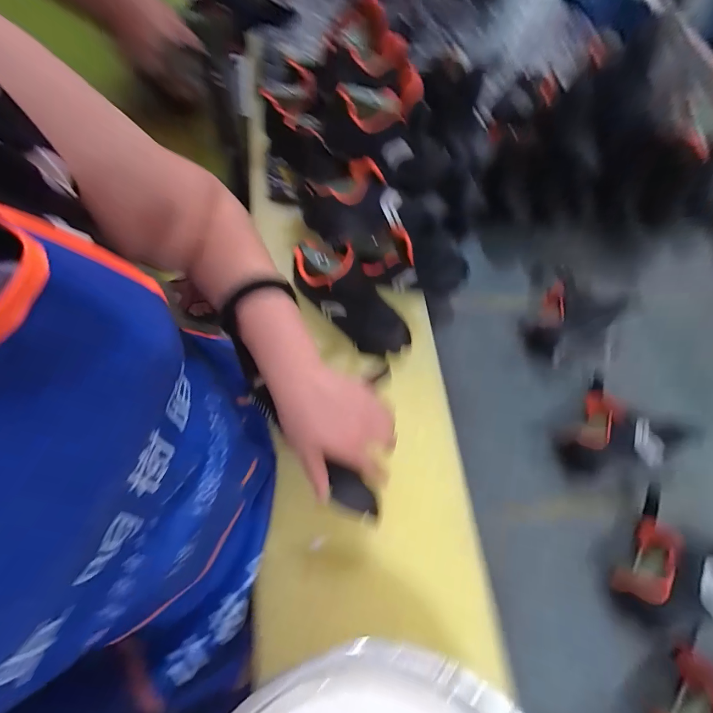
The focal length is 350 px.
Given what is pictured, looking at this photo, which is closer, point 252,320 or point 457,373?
point 252,320

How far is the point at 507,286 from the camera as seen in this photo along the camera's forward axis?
0.652 metres

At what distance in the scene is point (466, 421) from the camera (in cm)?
59.9

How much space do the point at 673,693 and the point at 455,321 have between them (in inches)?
20.85

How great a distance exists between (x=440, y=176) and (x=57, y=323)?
482 millimetres

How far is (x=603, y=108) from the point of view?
55.3cm

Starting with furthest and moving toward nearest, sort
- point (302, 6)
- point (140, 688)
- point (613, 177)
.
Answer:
point (302, 6)
point (613, 177)
point (140, 688)

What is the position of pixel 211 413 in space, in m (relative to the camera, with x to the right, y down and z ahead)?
(-0.143, 0.056, 0.341)

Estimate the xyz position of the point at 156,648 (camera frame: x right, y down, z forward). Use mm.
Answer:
(-193, 282, 333)

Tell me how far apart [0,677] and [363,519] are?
0.293 meters

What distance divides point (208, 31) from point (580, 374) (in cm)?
85.3

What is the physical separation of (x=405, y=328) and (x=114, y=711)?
0.513 metres

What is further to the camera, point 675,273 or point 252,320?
point 675,273

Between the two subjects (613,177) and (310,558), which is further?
(613,177)

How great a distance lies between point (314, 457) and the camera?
0.340m

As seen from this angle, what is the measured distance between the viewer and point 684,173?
698 mm

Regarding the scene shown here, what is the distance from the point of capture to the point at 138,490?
0.230 m

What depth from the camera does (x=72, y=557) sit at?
0.611ft

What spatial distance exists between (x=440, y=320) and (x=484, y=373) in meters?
0.113

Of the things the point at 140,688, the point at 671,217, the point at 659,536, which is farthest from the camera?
the point at 671,217

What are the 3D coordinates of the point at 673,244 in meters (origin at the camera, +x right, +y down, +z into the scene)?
(0.784, -0.277, 0.854)

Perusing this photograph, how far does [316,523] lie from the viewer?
404mm

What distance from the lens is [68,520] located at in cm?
18.4
